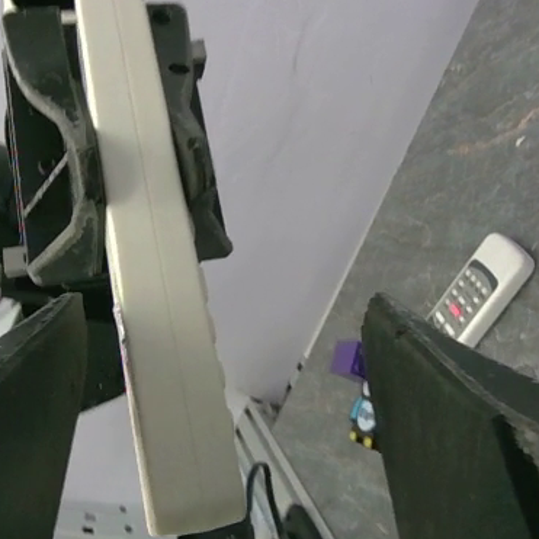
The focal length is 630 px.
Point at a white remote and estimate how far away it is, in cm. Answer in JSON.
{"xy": [497, 272], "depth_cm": 47.6}
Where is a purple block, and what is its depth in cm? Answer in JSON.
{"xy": [347, 356], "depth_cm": 59.4}
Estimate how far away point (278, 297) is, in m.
0.801
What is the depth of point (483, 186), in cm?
56.3
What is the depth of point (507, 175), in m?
0.539
